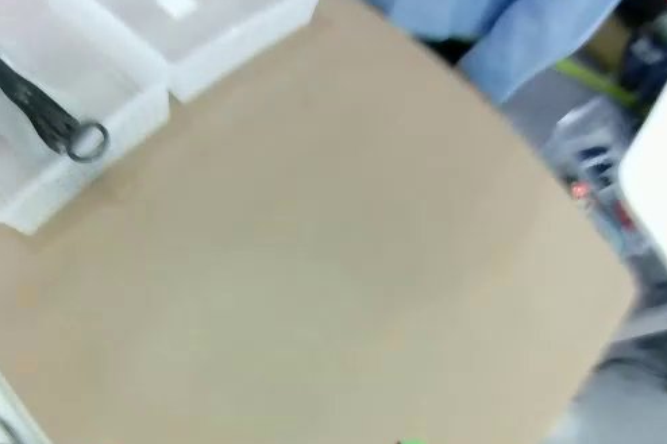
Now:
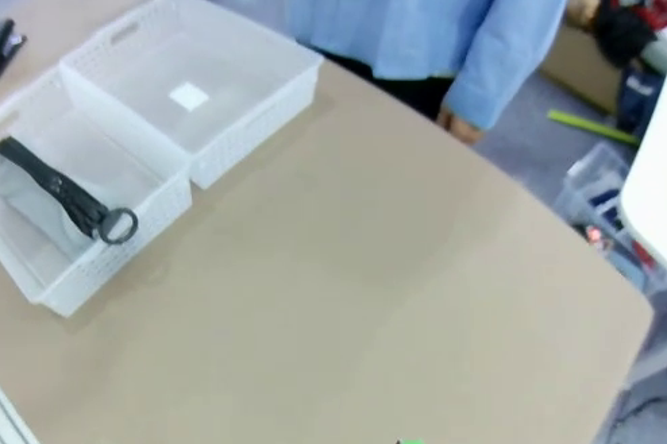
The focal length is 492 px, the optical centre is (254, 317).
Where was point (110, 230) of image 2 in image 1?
[78, 146]
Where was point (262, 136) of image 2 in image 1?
[252, 52]
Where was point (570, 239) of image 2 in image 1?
[565, 201]
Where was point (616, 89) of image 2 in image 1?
[622, 48]
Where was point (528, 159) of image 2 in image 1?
[521, 100]
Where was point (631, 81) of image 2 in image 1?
[639, 44]
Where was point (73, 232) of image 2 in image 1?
[39, 146]
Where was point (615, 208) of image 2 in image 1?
[603, 167]
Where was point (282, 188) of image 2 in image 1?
[269, 109]
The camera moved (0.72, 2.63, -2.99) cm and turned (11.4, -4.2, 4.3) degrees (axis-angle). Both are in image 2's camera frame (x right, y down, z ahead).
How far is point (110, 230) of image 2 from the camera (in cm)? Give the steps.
In image 1: (78, 146)
Lens distortion: too large to triangulate
Estimated depth ≈ 45.9 cm
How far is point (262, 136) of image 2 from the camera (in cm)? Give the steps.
In image 1: (252, 52)
Lens distortion: too large to triangulate
Estimated depth ≈ 56.5 cm
